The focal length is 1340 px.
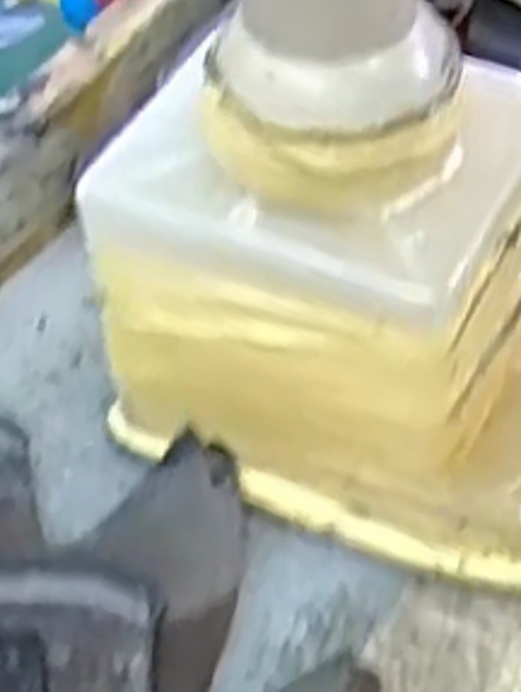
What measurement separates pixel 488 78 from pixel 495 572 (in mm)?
152

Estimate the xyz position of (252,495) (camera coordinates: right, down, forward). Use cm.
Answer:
(-0.2, 4.8, 44.2)

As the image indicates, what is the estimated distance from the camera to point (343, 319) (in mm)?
359

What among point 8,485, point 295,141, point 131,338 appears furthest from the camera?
point 8,485

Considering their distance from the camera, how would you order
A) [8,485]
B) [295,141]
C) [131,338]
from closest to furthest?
[295,141] → [131,338] → [8,485]

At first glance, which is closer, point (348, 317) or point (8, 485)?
point (348, 317)

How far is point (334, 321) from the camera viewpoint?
1.185 feet

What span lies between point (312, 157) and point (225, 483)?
13.6cm

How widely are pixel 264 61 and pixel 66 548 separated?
0.568 feet

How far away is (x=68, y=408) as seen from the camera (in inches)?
18.79

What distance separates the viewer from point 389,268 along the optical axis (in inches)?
13.85

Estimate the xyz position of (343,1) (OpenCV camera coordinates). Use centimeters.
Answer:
(2.1, -8.8, 33.7)

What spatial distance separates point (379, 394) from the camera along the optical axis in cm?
37.0

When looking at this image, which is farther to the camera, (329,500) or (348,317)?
(329,500)

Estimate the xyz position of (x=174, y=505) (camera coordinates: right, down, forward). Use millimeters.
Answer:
(-27, 50, 433)

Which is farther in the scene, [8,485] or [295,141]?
[8,485]

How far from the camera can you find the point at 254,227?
0.366 metres

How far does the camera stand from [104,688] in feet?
1.327

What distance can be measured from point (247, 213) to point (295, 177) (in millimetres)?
23

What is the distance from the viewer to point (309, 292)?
0.361 m

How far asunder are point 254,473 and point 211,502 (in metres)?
0.017

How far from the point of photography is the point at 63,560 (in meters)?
0.429

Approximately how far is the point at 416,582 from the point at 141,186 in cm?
15.0
